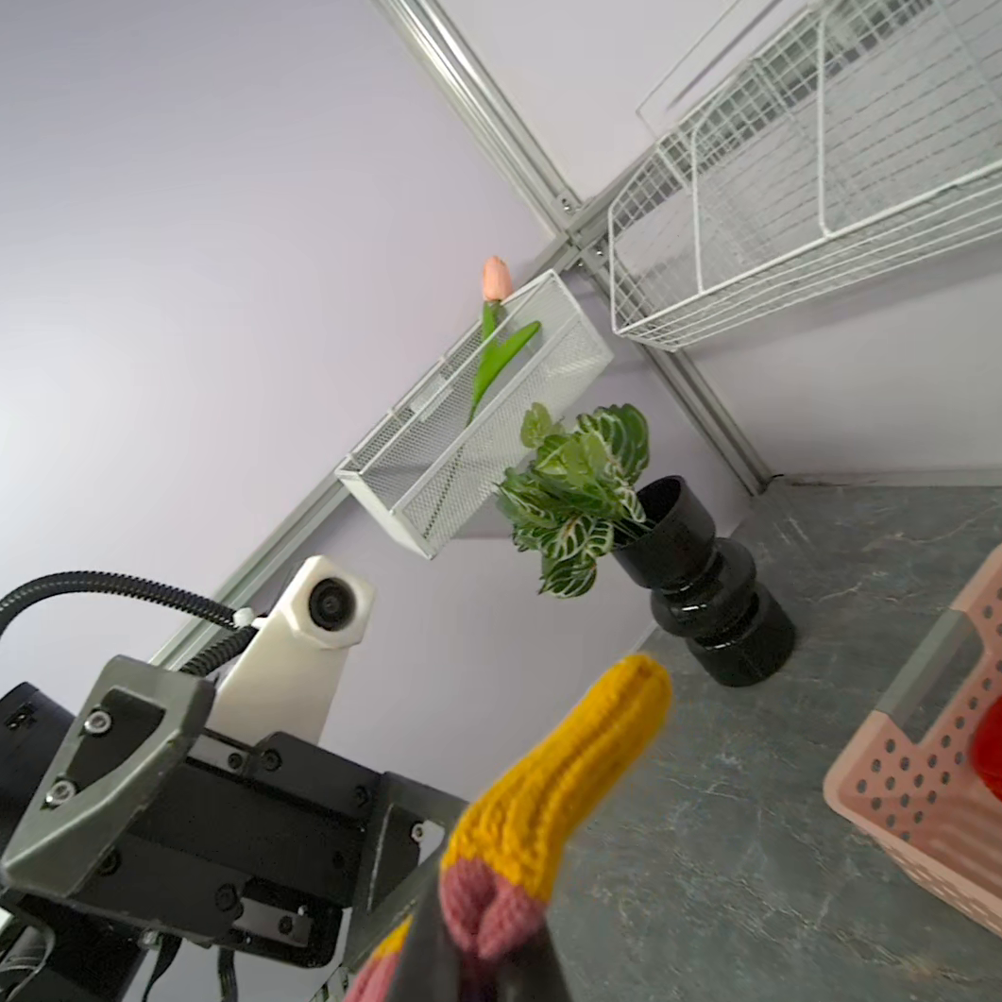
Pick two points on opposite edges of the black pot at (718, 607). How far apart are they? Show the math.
True size ≈ 9.9 cm
Edges: (659, 624), (743, 547)
Size in pixels = √((743 - 659)² + (624 - 547)²) = 114 px
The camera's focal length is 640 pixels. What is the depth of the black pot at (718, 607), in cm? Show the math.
Depth = focal length × true size / size in pixels = 640 × 9.9 / 114 = 55.6 cm
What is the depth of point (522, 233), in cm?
72.6
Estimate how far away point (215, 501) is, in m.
0.652
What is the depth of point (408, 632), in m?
0.718
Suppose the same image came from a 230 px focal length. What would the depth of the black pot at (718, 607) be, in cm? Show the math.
Depth = focal length × true size / size in pixels = 230 × 9.9 / 114 = 20.0 cm
